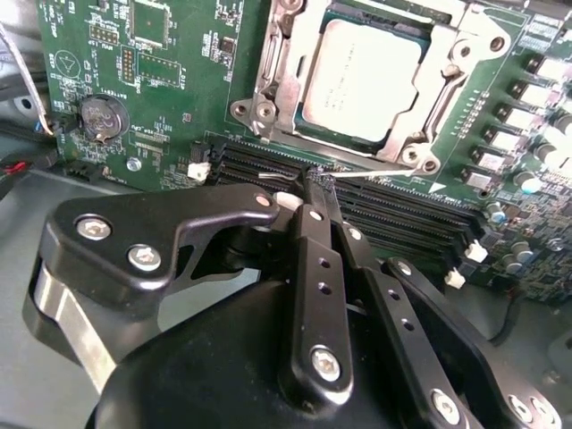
In the horizontal range covered by the coin battery @ column 100, row 117 and the chip @ column 362, row 77, is the chip @ column 362, row 77 at the right or left end? right
Would pushing the chip @ column 362, row 77 toward the coin battery @ column 100, row 117 send it rightward in this image? no
